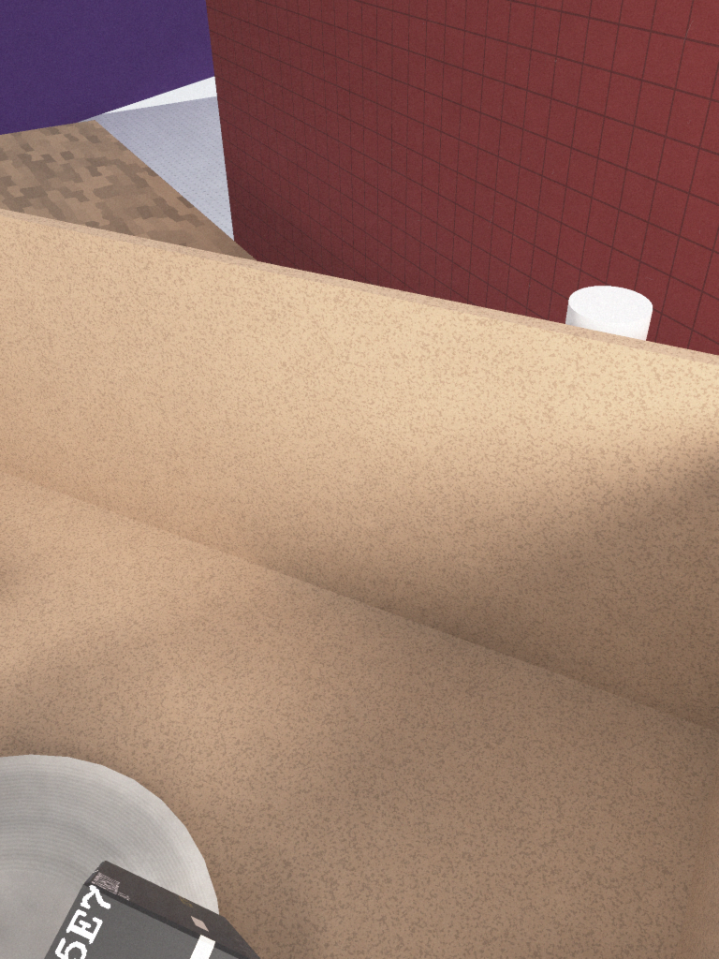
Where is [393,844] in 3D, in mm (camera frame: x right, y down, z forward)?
(13, 138, 312)

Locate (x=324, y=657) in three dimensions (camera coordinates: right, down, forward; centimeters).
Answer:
(-1.6, 8.2, 38.2)

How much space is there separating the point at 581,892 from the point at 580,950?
0.79 inches

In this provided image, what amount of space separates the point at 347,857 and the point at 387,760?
0.142 ft

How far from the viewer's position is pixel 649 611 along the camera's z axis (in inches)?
12.88

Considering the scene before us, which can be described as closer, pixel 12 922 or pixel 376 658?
pixel 12 922

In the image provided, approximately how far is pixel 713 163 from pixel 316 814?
43.9cm

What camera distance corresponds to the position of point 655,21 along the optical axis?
1.670 feet

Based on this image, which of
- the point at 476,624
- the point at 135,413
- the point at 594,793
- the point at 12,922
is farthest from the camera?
the point at 135,413

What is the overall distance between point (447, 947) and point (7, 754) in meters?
0.193

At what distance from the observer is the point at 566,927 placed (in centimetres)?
28.7

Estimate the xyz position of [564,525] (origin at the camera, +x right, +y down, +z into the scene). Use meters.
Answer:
(0.080, 0.018, 0.323)

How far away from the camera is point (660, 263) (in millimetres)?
567

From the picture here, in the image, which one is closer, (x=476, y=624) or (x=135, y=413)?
(x=476, y=624)

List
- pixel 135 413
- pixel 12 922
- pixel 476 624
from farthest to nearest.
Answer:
pixel 135 413 > pixel 476 624 > pixel 12 922

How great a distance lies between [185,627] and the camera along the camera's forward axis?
1.306 feet

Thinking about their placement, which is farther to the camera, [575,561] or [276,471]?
[276,471]

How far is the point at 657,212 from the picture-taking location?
55.5 centimetres

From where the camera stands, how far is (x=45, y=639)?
39.4cm

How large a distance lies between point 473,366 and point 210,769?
193 millimetres

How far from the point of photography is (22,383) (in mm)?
436

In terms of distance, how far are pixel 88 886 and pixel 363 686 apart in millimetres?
225

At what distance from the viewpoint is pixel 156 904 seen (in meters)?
0.172
